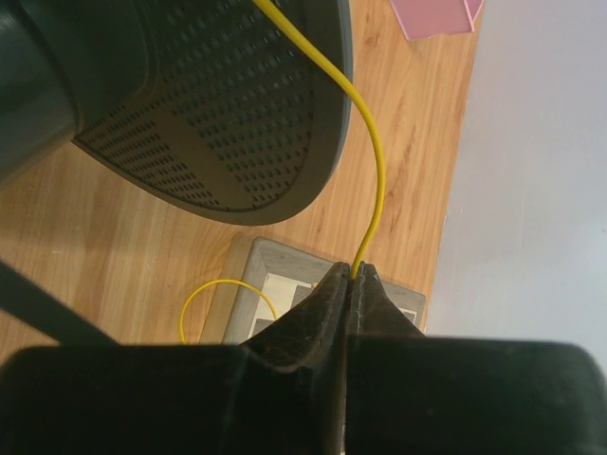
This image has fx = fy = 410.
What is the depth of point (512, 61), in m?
0.561
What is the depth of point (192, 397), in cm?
3.2
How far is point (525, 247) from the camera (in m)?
0.514
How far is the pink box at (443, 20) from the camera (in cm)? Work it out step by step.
Physical size ≈ 7.9 cm
Edges: (398, 20), (474, 20)
Apparent size = 474 - 398 = 76 px
Distance = focal length · physical size / apparent size = 410 · 7.9 / 76 = 42.6 cm
